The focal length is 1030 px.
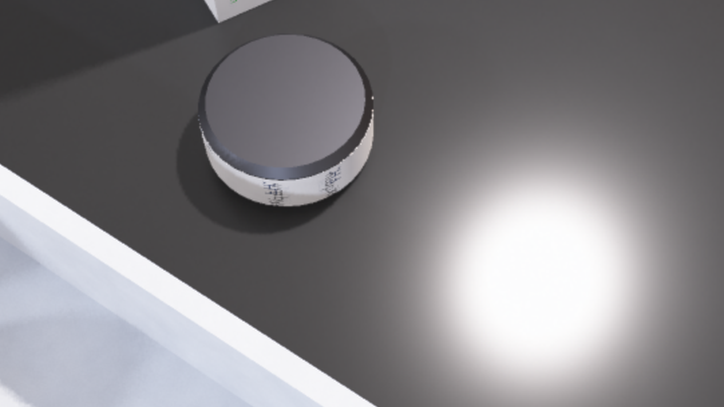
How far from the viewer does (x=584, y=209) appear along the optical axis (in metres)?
0.50

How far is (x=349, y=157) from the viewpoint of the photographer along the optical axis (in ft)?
1.59

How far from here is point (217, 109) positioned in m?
0.49

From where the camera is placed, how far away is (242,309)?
0.48 metres

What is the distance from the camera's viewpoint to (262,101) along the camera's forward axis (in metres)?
0.49

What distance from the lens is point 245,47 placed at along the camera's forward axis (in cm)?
50.8

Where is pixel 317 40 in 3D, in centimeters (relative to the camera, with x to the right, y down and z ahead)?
(-2.2, -8.1, 51.0)

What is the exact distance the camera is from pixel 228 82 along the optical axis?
49.8 cm

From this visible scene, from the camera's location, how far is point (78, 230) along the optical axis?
16.34 inches

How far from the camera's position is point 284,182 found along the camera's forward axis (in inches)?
18.88
